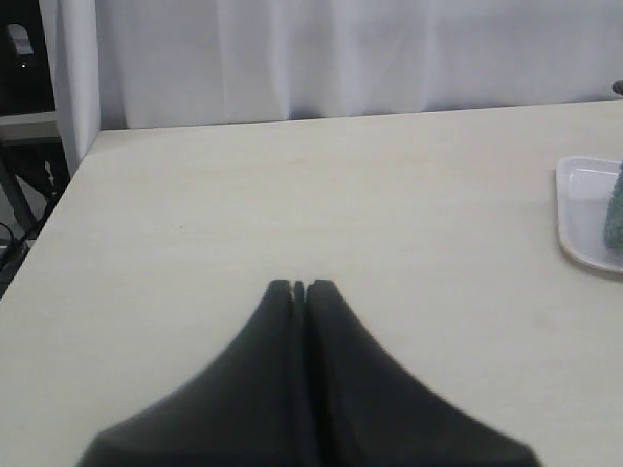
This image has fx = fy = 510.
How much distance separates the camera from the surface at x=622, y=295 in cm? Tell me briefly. Approximately 38.2 cm.
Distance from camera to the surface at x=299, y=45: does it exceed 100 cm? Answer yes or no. no
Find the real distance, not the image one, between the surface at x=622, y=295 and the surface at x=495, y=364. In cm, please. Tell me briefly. ~12.4 cm
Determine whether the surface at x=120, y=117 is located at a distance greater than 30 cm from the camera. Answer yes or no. yes
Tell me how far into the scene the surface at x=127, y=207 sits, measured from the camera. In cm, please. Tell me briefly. Somewhere near 52.2 cm.
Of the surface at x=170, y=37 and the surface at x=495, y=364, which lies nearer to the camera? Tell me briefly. Looks like the surface at x=495, y=364.
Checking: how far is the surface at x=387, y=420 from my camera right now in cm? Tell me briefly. Depth: 6.5 cm.
